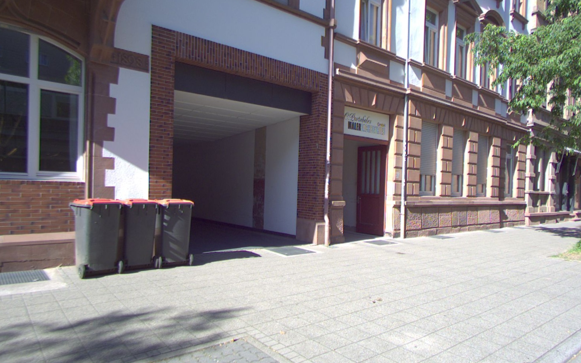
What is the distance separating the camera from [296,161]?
10341mm

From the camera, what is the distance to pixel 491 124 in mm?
14771

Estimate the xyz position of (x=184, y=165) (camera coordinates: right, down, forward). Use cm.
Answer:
(-419, -59, 1566)

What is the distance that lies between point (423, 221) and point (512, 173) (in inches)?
310

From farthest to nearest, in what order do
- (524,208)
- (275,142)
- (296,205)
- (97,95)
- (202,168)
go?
(524,208), (202,168), (275,142), (296,205), (97,95)

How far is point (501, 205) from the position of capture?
1547 cm

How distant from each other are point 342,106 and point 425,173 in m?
4.27

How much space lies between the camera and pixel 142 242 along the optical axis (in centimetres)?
609

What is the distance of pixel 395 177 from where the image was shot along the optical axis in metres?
11.3

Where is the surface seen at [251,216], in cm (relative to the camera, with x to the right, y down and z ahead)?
(-117, 102, 1189)

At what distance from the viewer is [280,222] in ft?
35.4

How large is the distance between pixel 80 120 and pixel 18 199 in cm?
148

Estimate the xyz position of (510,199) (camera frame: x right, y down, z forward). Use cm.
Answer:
(897, 71, 1607)

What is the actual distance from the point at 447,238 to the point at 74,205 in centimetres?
947

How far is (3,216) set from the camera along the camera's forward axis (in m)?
5.69

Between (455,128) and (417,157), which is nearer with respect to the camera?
(417,157)

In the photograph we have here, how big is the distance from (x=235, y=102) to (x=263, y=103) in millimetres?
623

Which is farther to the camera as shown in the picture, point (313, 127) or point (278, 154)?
point (278, 154)

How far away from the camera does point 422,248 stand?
9229 mm

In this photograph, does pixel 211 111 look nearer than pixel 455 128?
Yes

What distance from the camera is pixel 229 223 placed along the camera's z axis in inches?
506

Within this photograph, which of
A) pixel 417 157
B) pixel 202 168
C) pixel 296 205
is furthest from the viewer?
pixel 202 168

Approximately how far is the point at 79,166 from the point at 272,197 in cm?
549
